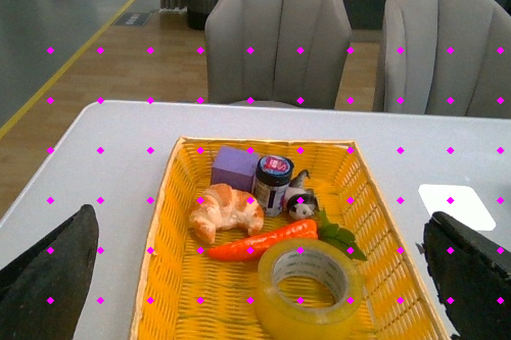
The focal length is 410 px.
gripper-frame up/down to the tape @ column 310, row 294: 32.3 centimetres down
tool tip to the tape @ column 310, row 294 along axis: 23.9 centimetres
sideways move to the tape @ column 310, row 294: 9.6 centimetres to the right
